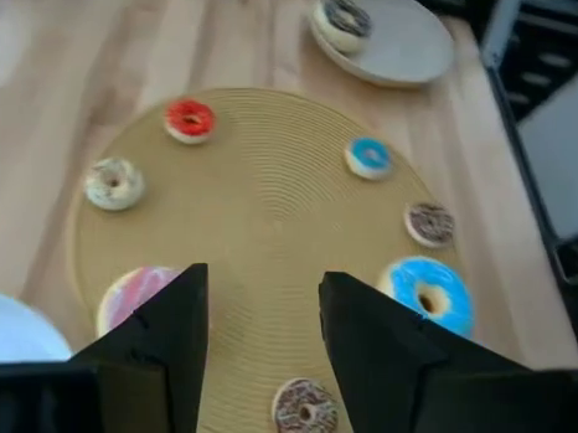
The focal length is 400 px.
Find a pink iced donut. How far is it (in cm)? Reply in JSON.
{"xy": [132, 290], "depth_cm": 29.3}
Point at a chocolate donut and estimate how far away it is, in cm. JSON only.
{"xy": [305, 406], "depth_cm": 28.5}
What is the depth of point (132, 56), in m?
0.455
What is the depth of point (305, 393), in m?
0.288
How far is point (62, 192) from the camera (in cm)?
35.5
